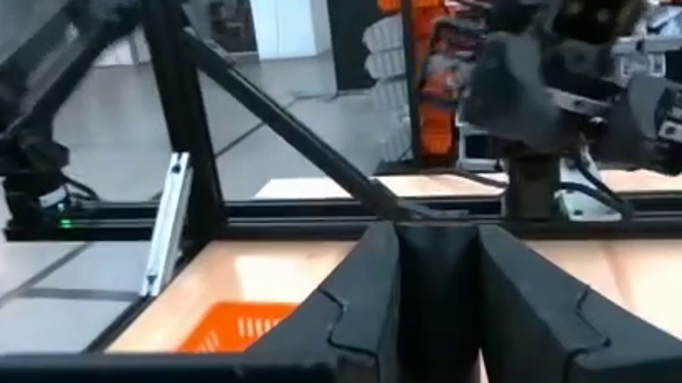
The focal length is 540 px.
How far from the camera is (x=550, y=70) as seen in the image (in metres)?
0.317

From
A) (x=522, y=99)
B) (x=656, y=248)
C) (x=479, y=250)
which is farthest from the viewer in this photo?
(x=656, y=248)

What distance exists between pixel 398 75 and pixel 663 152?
239.9 cm

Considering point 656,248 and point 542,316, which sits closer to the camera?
point 542,316

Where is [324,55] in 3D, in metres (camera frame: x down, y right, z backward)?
(-1.255, -0.147, -4.850)

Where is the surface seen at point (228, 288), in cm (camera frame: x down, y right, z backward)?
(9.1, -10.6, -52.5)

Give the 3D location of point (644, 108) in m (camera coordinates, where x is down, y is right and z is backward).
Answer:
(-0.047, 0.173, -0.288)

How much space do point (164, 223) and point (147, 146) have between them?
10.896 ft

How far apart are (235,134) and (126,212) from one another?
3241mm

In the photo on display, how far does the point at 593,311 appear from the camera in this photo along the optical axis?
0.067m

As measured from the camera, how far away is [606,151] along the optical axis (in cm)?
30.2

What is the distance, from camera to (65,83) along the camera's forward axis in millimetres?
597

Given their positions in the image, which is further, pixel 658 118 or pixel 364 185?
pixel 364 185

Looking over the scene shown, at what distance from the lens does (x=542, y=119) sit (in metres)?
0.283

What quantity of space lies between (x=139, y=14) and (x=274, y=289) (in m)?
0.336

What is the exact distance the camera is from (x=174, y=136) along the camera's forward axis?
58.3 cm

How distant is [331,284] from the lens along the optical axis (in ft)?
0.256

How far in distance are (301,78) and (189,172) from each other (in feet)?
13.701

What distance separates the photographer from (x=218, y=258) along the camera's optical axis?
0.585 m

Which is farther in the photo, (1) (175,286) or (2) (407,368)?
(1) (175,286)

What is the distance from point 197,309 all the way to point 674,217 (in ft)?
1.501

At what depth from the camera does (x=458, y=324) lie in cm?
9.6

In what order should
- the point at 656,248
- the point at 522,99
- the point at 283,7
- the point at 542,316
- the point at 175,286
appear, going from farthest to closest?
the point at 283,7, the point at 175,286, the point at 656,248, the point at 522,99, the point at 542,316
